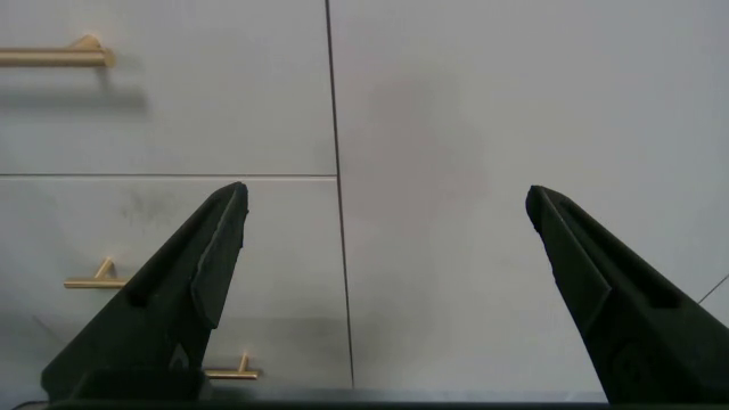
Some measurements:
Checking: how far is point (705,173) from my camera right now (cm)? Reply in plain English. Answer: Point (705,173) has a depth from the camera of 30.3 cm.
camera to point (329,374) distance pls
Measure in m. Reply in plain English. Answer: From the viewpoint of this photo, point (329,374) is 0.618 m away.
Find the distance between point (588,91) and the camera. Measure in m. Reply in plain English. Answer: Point (588,91) has a depth from the camera of 0.248 m.
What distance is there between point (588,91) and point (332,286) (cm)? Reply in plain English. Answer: The estimated distance from point (332,286) to point (588,91) is 30.9 cm.
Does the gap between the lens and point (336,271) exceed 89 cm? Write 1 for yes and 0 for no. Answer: 0
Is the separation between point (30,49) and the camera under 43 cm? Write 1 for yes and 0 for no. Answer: 1
